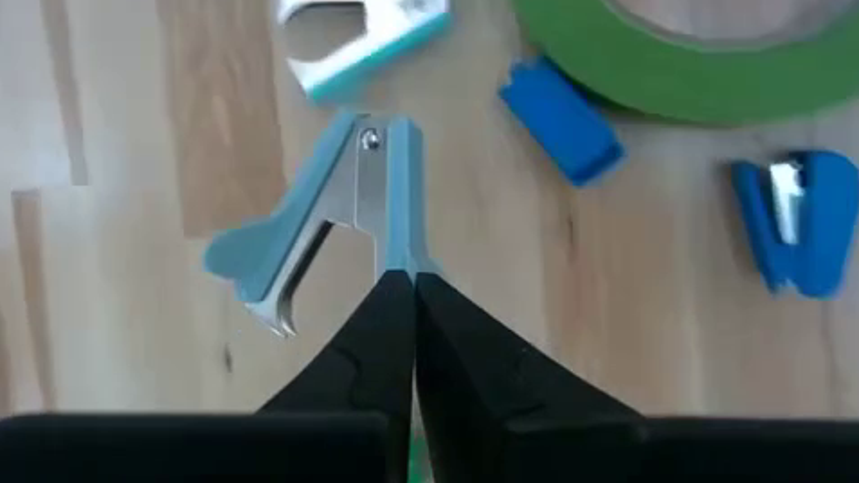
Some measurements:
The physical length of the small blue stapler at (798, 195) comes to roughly 3.6 centimeters.
